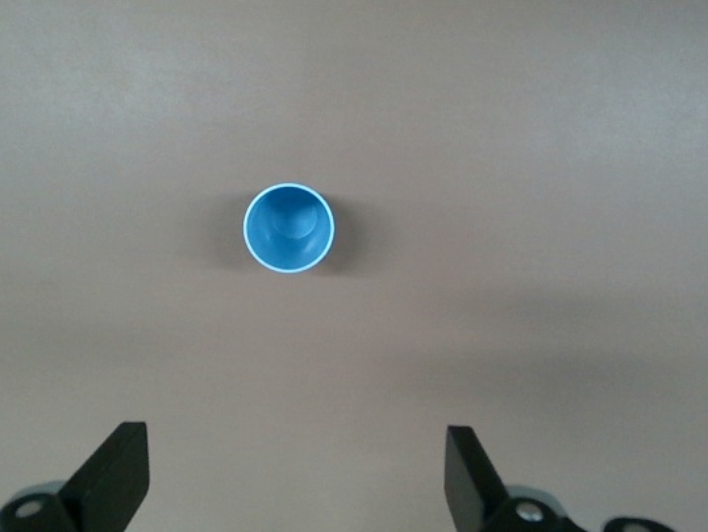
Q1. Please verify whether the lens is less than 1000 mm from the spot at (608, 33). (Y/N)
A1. Y.

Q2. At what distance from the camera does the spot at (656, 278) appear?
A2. Around 566 mm.

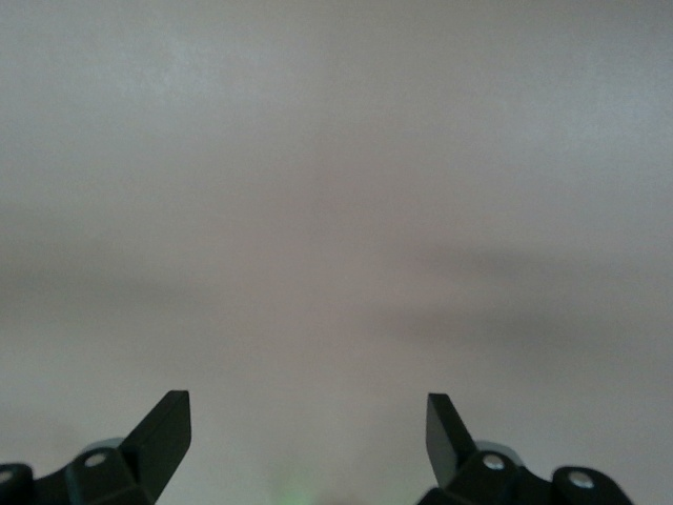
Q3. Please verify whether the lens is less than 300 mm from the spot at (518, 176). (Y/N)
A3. N.

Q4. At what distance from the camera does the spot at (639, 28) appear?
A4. Around 442 mm.

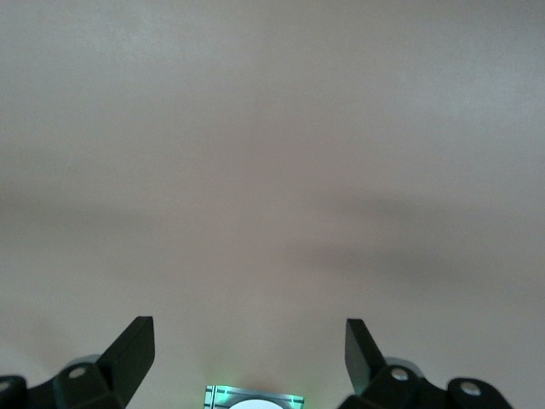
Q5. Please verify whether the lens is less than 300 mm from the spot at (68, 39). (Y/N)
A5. N.

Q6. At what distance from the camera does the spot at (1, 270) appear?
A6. Around 574 mm.

